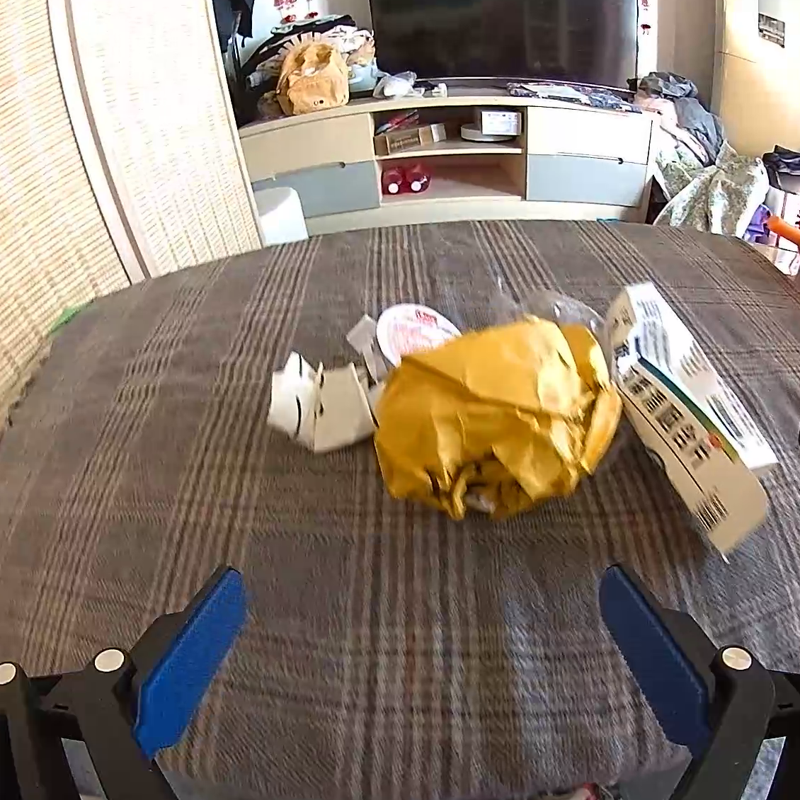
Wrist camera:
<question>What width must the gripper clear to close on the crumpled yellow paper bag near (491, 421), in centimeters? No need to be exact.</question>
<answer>Approx. 11 centimeters.</answer>
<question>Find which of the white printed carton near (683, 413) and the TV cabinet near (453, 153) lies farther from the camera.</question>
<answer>The TV cabinet.</answer>
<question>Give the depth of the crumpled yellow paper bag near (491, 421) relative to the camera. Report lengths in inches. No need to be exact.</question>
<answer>Approx. 7 inches.</answer>
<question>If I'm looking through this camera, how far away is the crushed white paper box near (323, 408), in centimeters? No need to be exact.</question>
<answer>Approx. 27 centimeters.</answer>
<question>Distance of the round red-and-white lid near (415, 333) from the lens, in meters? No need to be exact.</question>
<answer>Approx. 0.28 meters.</answer>
